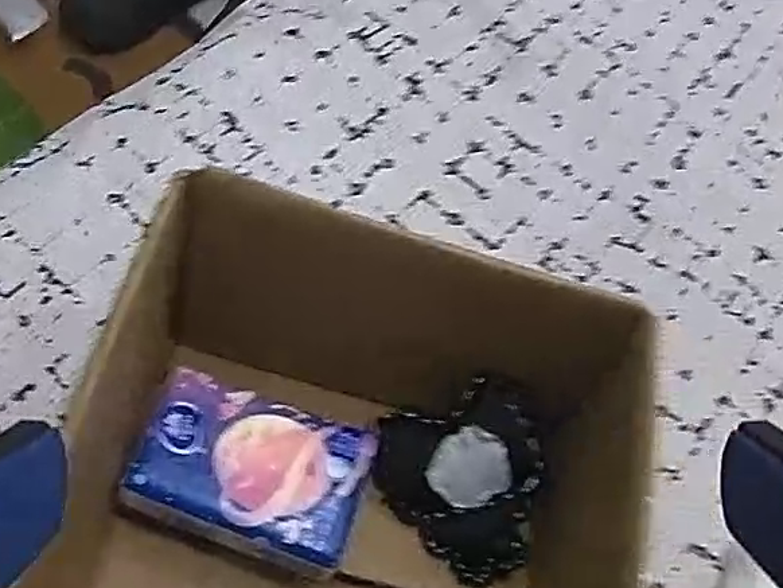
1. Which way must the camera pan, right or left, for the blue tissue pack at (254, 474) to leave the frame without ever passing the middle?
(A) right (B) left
A
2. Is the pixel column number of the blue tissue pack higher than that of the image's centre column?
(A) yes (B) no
B
